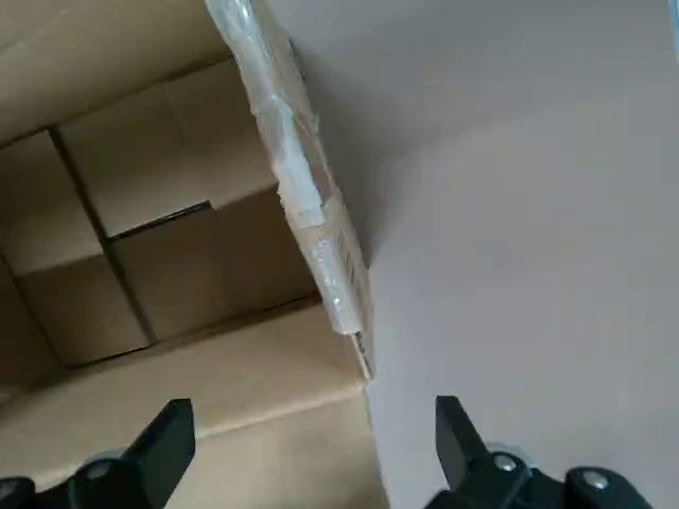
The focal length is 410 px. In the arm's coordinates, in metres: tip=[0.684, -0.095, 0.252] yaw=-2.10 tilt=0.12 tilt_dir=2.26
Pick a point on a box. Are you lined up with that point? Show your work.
Box: pixel (183, 262)
Where the gripper would land: (343, 257)
Error right in the image ≈ -0.153 m
Error up in the image ≈ -0.005 m
Image right, in the arm's axes = (cos(yaw), sin(yaw)) = (cos(-2.10), sin(-2.10)) = (-0.505, -0.863)
Image up, in the arm's axes = (-sin(yaw), cos(yaw)) = (0.863, -0.505)
Move = error right · image right + error up · image up = -0.153 · (-0.505, -0.863) + (-0.005) · (0.863, -0.505) = (0.073, 0.135) m
Target = tip + move = (0.684, -0.095) + (0.073, 0.135) = (0.757, 0.040) m
Distance to move = √(0.073² + 0.135²) = 0.153 m
Lined up (within 0.02 m)? 0.153 ≥ 0.02, so no
